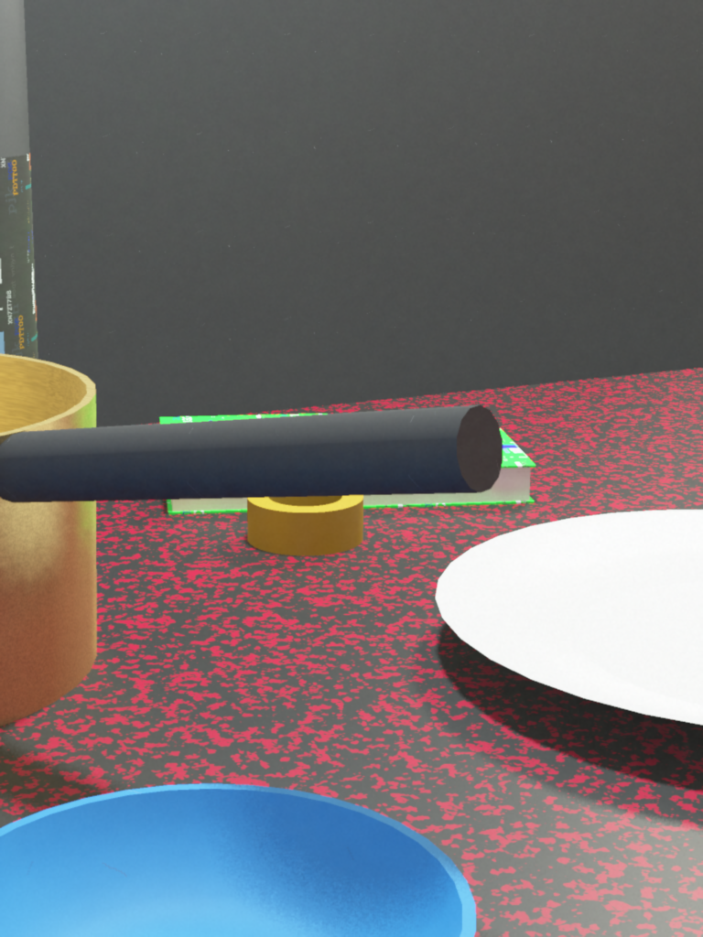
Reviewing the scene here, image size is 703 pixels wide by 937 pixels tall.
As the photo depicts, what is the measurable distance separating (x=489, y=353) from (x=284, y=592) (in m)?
0.65

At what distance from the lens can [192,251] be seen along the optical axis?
1.16m

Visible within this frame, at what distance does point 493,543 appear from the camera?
668mm

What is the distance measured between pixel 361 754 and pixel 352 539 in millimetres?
210

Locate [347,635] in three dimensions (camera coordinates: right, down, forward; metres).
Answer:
(-0.002, 0.061, 0.620)

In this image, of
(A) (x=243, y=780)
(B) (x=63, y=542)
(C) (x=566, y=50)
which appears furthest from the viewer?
(C) (x=566, y=50)

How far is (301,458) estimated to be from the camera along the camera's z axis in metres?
0.44

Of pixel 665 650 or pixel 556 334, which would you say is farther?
pixel 556 334

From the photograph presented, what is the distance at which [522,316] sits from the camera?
4.235 ft

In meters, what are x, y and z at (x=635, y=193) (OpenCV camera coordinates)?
(0.221, -0.213, 1.311)

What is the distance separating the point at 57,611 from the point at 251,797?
141 mm

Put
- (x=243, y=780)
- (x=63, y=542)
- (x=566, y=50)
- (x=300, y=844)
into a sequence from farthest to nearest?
(x=566, y=50) → (x=63, y=542) → (x=243, y=780) → (x=300, y=844)

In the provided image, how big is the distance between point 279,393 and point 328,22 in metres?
0.26

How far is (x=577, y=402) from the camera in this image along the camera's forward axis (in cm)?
100.6

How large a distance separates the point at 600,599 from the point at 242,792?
0.25m

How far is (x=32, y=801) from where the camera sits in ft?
1.60

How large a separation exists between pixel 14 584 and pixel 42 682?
0.04 m

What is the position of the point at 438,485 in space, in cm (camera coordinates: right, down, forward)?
(2.2, 0.4, 42.2)

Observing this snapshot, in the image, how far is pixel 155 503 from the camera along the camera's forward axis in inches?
30.98

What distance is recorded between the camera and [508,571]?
64.8cm

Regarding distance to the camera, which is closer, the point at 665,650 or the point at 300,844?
the point at 300,844

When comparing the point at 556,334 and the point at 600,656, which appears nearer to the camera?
the point at 600,656

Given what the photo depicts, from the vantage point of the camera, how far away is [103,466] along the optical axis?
48.6cm
